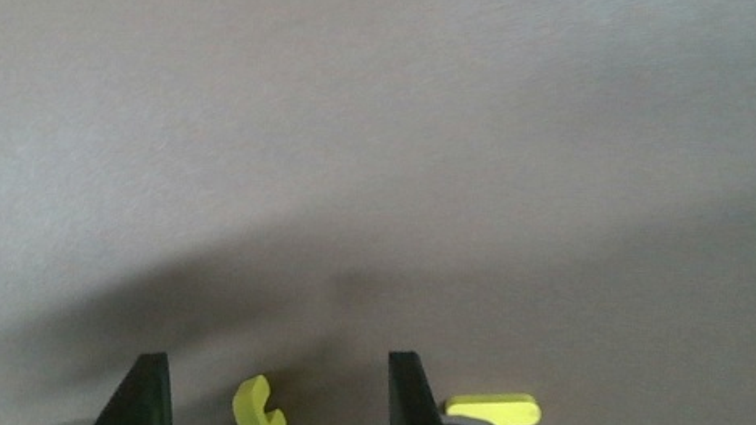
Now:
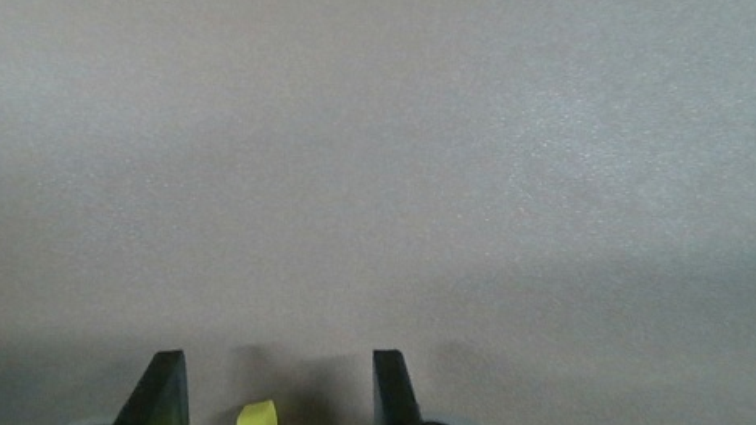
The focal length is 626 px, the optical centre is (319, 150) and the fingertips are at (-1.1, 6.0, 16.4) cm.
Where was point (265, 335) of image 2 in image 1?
[257, 313]
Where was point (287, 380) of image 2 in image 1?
[282, 345]
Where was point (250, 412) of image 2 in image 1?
[241, 388]
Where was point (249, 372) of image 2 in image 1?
[241, 343]
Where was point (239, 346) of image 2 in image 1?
[230, 326]
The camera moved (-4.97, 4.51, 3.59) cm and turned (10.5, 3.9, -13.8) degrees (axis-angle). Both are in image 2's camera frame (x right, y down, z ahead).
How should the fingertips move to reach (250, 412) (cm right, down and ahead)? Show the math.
Same point in image 1: (241, 388)
Lens distortion: small
Corrected for the turn = (241, 388) rotated by (-10.5, -3.9, 13.8) degrees = (113, 500)
Disparity in x = 113 - 250 = -137 px
Pixels from centre = 113 - 319 = -206 px
Depth = (focal length * move right - pixels from centre * move ahead) / disparity = (626 * (-4.97) - (-206) * 3.59) / (-137) = (-3111.22 - (-739.54)) / (-137) = -2371.68 / (-137) = 17.3 cm
Right of the camera = (x - centre x) * depth / focal length = (250 - 319) * 17.3 / 626 = -1.9 cm
Down from the camera = (y - centre y) * depth / focal length = (412 - 150) * 17.3 / 626 = 7.2 cm
From the fingertips = (right, down, depth) - fingertips = (-1.9, 7.2, 17.3) - (-1.1, 6.0, 16.4) = (-0.8, 1.2, 0.9) cm
Between the fingers? maybe
